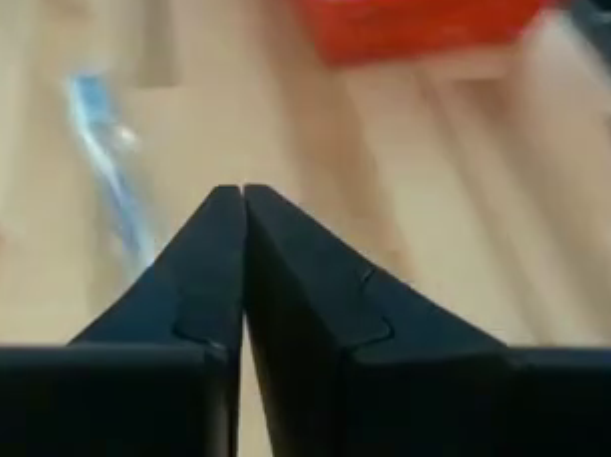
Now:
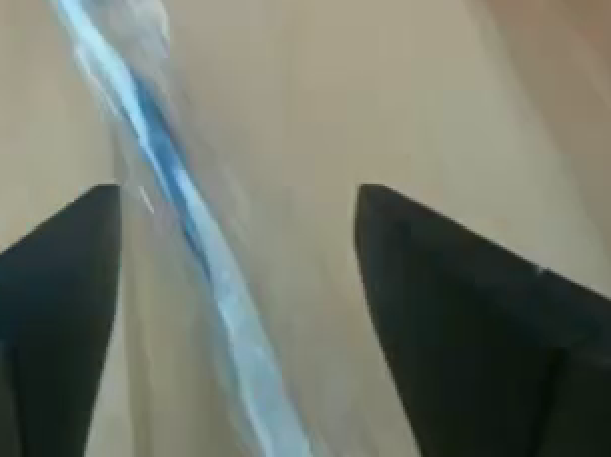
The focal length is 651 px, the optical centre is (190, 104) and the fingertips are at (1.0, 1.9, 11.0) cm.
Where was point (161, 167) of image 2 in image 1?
[126, 211]
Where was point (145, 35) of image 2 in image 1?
[125, 151]
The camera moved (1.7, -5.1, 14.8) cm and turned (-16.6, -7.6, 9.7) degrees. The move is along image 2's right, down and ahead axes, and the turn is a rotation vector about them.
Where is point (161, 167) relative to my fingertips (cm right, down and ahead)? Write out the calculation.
Match in image 1: (126, 211)
Lens distortion: small
Without the rotation = (126, 211) rotated by (16.6, 7.6, -9.7) degrees = (216, 23)
Shift in y = 23 - 167 = -144 px
Pixels from centre = 23 - 104 = -81 px
Depth = (focal length * move down - pixels from centre * move ahead) / shift = (651 * (-5.1) - (-81) * 14.8) / (-144) = (-3320.1 - (-1198.8)) / (-144) = -2121.3 / (-144) = 14.7 cm
Right of the camera = (x - centre x) * depth / focal length = (161 - 190) * 14.7 / 651 = -0.7 cm
Down from the camera = (y - centre y) * depth / focal length = (167 - 104) * 14.7 / 651 = 1.4 cm
Offset = (right, down, depth) - fingertips = (-0.7, 1.4, 14.7) - (1.0, 1.9, 11.0) = (-1.7, -0.5, 3.7) cm
Is that point where the fingertips would close? no
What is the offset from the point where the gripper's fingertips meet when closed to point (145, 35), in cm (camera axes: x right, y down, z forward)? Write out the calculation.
Match in image 1: (125, 151)
Lens distortion: small
Without the rotation = (125, 151) rotated by (16.6, 7.6, -9.7) degrees = (204, -36)
Shift in y = -36 - 35 = -71 px
Pixels from centre = -36 - 104 = -140 px
Depth = (focal length * move down - pixels from centre * move ahead) / shift = (651 * (-5.1) - (-140) * 14.8) / (-71) = (-3320.1 - (-2072)) / (-71) = -1248.1 / (-71) = 17.6 cm
Right of the camera = (x - centre x) * depth / focal length = (145 - 190) * 17.6 / 651 = -1.2 cm
Down from the camera = (y - centre y) * depth / focal length = (35 - 104) * 17.6 / 651 = -1.9 cm
Offset = (right, down, depth) - fingertips = (-1.2, -1.9, 17.6) - (1.0, 1.9, 11.0) = (-2.2, -3.8, 6.6) cm
Is that point where the fingertips would close? no
